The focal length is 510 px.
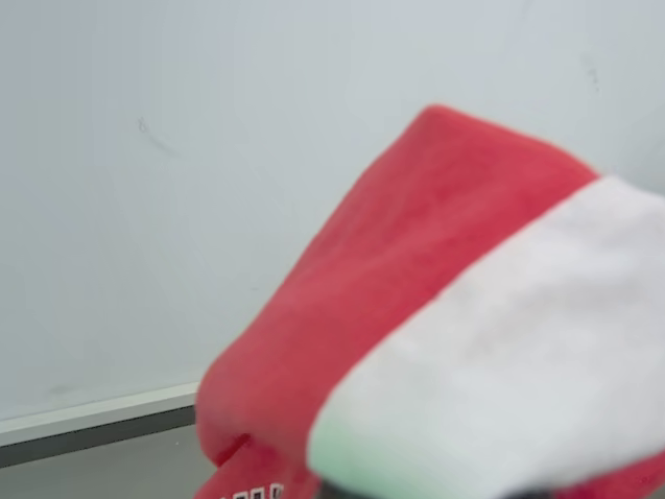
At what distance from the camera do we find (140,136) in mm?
434

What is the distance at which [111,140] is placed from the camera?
0.43 meters

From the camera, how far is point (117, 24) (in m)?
0.39

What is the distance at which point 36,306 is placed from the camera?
1.620ft

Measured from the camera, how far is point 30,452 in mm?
588

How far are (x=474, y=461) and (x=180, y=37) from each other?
406 mm

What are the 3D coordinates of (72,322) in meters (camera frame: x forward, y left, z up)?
(0.514, 0.241, -0.070)

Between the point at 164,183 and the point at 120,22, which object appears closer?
the point at 120,22

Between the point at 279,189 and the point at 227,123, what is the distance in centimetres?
7.8

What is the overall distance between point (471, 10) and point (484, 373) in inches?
17.97

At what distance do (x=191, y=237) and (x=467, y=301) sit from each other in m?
0.46

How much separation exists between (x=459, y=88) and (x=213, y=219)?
263mm

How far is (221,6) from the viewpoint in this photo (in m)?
0.40

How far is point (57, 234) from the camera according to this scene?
461 mm

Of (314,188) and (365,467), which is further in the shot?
(314,188)

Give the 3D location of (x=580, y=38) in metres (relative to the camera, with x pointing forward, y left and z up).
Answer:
(0.493, -0.248, 0.213)

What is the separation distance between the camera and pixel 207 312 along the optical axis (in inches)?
21.91

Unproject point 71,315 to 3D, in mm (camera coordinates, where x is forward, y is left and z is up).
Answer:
(510, 240, -63)

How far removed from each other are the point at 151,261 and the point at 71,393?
0.19 metres

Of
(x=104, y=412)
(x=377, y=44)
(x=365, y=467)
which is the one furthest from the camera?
(x=104, y=412)

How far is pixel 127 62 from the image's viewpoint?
1.320 ft

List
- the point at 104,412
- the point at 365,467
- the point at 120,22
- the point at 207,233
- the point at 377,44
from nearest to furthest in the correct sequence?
1. the point at 365,467
2. the point at 120,22
3. the point at 377,44
4. the point at 207,233
5. the point at 104,412

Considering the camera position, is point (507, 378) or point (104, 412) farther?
point (104, 412)
